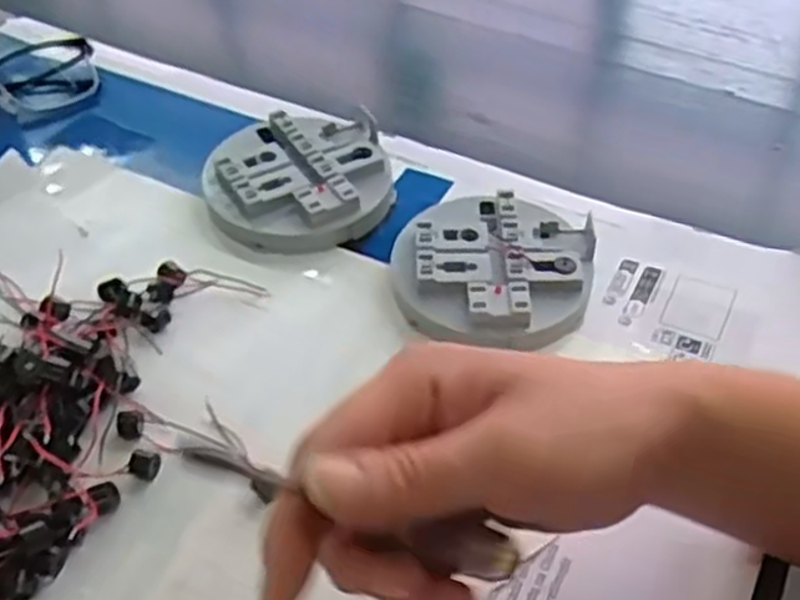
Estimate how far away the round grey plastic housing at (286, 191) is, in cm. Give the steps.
Edge pixels: (201, 182), (393, 182)
Actual span ≈ 10.7 cm
Span in the image = 393 − 201 = 192 px
Focal length ≈ 890 px
Depth = focal length × actual span ÷ span in the image = 890 × 10.7 ÷ 192 = 49.6 cm
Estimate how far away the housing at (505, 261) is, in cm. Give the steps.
Edge pixels: (389, 270), (593, 270)
Actual span ≈ 10.5 cm
Span in the image = 593 − 389 = 204 px
Depth = focal length × actual span ÷ span in the image = 890 × 10.5 ÷ 204 = 45.8 cm
